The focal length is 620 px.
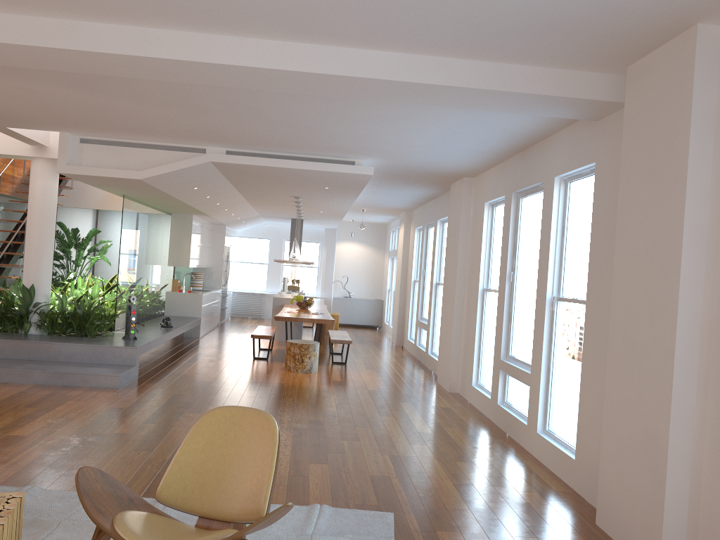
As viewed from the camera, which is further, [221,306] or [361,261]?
[361,261]

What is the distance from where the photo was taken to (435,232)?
998cm

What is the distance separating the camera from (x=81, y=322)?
7.80 m

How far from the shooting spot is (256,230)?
16709mm

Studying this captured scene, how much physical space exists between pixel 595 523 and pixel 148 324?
25.2 feet

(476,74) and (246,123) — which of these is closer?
(476,74)

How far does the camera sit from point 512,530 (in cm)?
362

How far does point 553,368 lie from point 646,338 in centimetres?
178

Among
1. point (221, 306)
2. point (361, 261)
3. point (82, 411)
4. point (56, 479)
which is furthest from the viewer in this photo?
point (361, 261)

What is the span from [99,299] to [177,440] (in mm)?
4052

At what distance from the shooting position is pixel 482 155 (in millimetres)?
6347

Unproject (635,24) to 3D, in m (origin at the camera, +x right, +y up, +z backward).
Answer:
(1.41, 1.26, -3.19)

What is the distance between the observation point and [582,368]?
4.42 m

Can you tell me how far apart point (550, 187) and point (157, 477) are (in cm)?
377

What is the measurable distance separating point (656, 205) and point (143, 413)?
4582 millimetres

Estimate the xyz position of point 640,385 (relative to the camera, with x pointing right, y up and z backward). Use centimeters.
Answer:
(154, -63, -341)

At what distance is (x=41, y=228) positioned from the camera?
25.6 ft

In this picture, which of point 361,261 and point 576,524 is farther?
point 361,261

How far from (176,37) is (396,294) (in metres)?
9.66

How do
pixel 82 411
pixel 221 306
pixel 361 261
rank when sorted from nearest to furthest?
pixel 82 411 < pixel 221 306 < pixel 361 261

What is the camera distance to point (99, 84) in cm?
469

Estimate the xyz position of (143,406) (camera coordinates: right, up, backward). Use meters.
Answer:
(-2.08, -1.31, -5.99)

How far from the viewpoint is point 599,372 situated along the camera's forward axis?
13.7 feet
